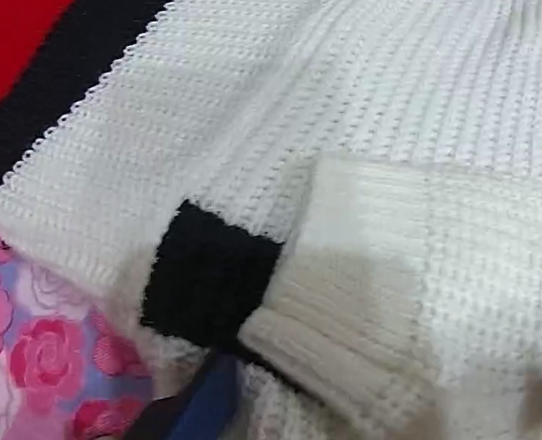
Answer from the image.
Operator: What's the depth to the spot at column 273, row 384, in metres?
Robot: 0.107 m
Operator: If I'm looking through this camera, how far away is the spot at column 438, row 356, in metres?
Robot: 0.104 m
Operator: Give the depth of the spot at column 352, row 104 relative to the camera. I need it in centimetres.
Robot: 14.3 cm
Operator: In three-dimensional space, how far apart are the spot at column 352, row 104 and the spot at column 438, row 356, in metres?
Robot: 0.084 m
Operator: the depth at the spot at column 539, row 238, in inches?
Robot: 4.7 in
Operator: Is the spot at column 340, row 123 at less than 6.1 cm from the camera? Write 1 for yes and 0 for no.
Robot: 0
